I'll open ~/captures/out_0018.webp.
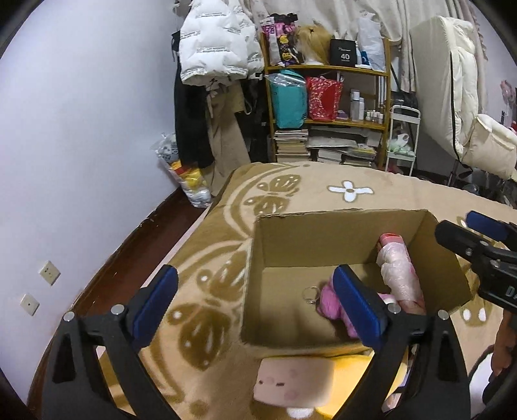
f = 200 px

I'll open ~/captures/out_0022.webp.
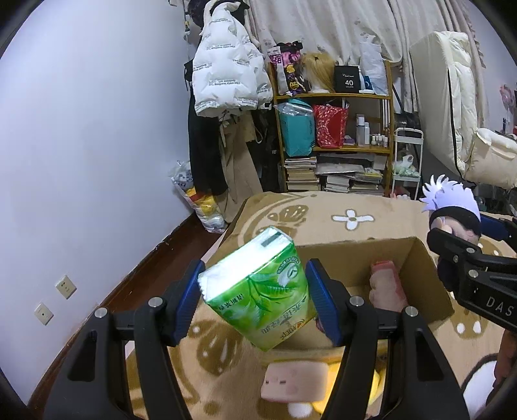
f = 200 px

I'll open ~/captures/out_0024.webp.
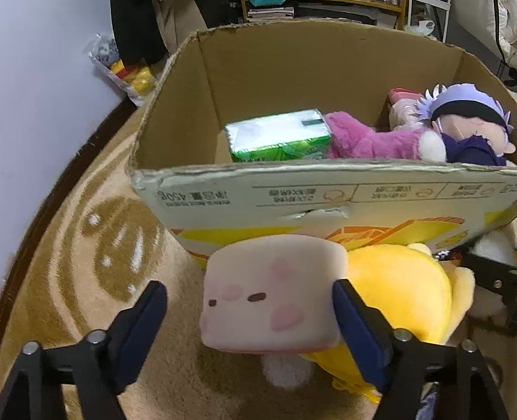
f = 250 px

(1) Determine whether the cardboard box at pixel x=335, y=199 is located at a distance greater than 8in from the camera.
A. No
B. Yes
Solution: A. No
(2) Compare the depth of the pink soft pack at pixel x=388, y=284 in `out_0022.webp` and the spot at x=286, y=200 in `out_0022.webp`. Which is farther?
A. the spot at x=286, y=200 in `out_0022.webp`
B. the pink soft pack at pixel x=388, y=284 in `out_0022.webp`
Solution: A. the spot at x=286, y=200 in `out_0022.webp`
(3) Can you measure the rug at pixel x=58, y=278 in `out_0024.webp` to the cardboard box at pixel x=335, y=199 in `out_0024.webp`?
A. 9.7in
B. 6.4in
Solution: A. 9.7in
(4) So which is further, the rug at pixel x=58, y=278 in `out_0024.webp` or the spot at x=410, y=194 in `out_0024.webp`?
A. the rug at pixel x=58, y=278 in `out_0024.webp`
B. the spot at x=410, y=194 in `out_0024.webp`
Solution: A. the rug at pixel x=58, y=278 in `out_0024.webp`
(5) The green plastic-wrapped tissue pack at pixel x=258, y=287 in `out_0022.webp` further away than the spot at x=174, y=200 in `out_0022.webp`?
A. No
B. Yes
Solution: A. No
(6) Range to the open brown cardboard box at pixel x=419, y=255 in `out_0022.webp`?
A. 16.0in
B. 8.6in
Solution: B. 8.6in
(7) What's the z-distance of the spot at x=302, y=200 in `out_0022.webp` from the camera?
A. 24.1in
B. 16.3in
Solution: A. 24.1in
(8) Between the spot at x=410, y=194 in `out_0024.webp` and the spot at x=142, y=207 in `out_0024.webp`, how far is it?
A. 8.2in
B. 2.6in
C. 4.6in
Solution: A. 8.2in
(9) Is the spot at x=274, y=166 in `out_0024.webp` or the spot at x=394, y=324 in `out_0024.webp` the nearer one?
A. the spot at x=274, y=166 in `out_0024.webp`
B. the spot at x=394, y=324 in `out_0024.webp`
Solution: A. the spot at x=274, y=166 in `out_0024.webp`
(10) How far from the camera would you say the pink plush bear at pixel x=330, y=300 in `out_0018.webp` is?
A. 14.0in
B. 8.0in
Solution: B. 8.0in
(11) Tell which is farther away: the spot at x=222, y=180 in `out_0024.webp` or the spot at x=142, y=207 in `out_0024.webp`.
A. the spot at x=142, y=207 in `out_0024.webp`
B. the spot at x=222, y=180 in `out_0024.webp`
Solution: A. the spot at x=142, y=207 in `out_0024.webp`
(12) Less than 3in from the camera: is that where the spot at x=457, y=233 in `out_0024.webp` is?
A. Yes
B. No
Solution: B. No
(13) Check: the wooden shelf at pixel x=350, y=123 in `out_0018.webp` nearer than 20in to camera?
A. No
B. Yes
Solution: A. No
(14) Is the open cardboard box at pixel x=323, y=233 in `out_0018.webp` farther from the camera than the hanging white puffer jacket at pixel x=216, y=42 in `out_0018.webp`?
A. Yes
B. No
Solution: B. No
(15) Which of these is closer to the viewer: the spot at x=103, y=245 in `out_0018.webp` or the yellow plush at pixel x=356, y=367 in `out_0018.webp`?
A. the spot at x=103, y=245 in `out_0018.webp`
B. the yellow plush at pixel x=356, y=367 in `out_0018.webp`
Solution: B. the yellow plush at pixel x=356, y=367 in `out_0018.webp`
